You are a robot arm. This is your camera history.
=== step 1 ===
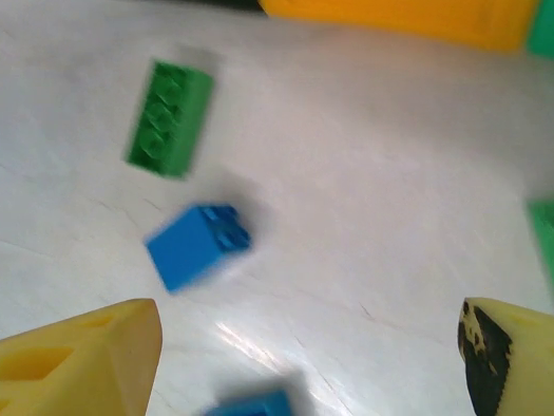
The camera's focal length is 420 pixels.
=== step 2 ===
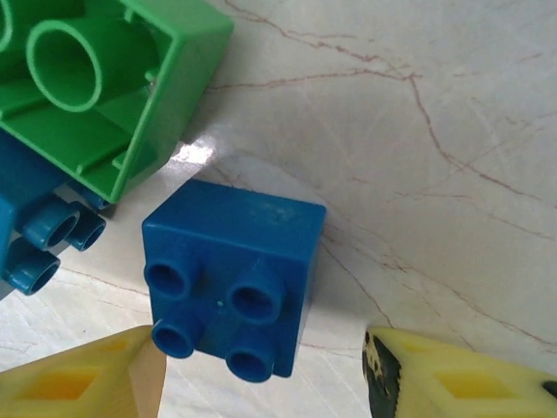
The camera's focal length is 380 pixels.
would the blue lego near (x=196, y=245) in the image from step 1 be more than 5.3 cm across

No

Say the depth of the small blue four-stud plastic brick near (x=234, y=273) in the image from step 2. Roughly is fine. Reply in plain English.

It's 7 cm away.

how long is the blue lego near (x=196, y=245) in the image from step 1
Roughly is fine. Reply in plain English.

Roughly 5 cm at its longest.

